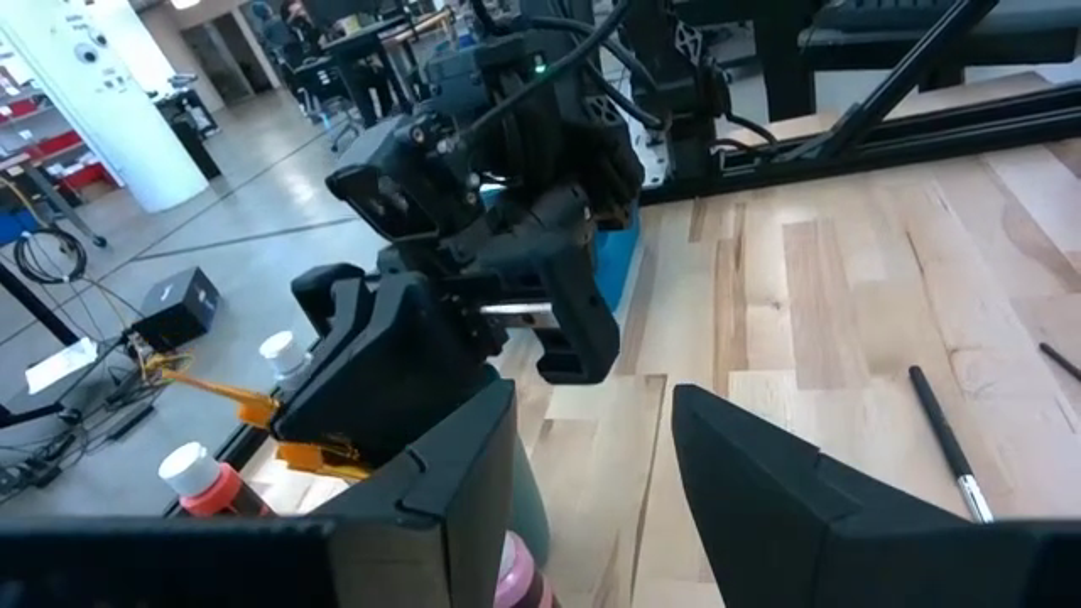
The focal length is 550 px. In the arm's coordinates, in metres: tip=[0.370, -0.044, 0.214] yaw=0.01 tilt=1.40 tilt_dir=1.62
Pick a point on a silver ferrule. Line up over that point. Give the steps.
Silver ferrule: pixel (966, 482)
Where the gripper would land: below the image
Error right in the image ≈ 0.163 m
Error up in the image ≈ 0.107 m
Image right, in the arm's axes = (cos(yaw), sin(yaw)) = (cos(0.01), sin(0.01)) = (1.000, 0.010)
Image up, in the arm's axes = (-sin(yaw), cos(yaw)) = (-0.010, 1.000)
Move = error right × image right + error up × image up = 0.163 × (1.000, 0.010) + 0.107 × (-0.010, 1.000) = (0.162, 0.109) m
Goal = tip + move = (0.370, -0.044) + (0.162, 0.109) = (0.532, 0.065) m
Length of the move = √(0.162² + 0.109²) = 0.195 m
Already lined up (within 0.02 m)? 0.195 ≥ 0.02, so no
